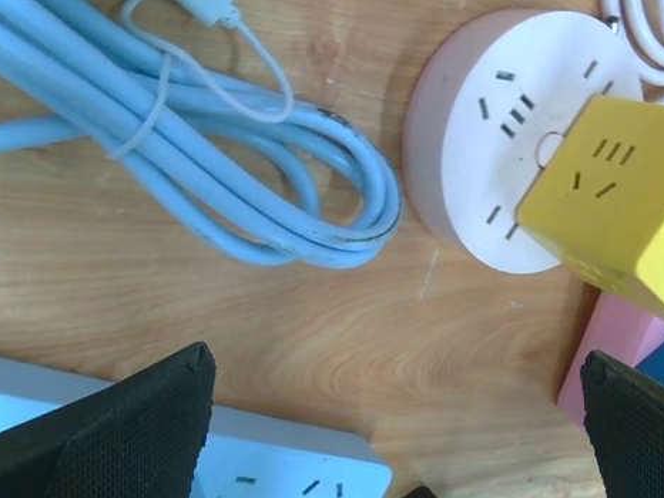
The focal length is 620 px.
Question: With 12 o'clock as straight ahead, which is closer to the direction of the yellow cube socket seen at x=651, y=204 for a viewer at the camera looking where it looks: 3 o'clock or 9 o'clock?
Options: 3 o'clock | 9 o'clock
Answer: 3 o'clock

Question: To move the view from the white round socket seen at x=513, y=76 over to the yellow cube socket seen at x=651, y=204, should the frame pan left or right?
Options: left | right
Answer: right

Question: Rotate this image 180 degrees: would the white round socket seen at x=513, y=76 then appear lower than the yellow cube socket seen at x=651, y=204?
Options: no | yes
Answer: yes

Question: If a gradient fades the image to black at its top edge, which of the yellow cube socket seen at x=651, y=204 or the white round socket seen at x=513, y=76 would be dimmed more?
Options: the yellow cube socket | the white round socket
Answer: the white round socket

